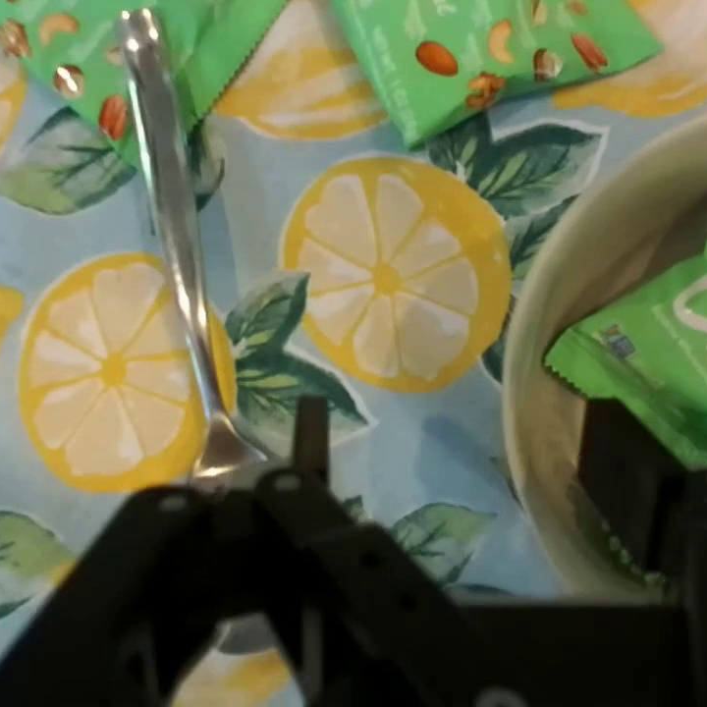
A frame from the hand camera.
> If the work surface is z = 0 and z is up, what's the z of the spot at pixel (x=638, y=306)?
About 0.027 metres
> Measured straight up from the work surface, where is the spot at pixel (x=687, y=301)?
About 0.033 metres
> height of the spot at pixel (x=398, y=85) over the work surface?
About 0.016 metres
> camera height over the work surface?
About 0.236 metres
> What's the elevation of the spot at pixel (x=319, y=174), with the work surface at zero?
About 0.000 metres
